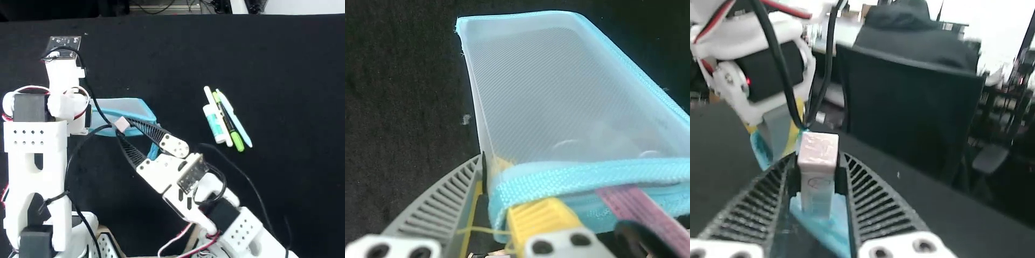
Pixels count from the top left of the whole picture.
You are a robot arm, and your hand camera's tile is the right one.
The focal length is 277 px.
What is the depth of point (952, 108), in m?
0.66
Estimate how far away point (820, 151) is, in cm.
12.5
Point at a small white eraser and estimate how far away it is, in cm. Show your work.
Location: (817, 147)
Opposite edges: (801, 173), (834, 176)
Size in the image = sqrt((834 - 801)^2 + (176 - 173)^2) = 33 px
Physical size: about 1.5 cm
Depth = focal length * physical size / size in the image = 277 * 1.5 / 33 = 12.6 cm
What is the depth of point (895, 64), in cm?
69.3
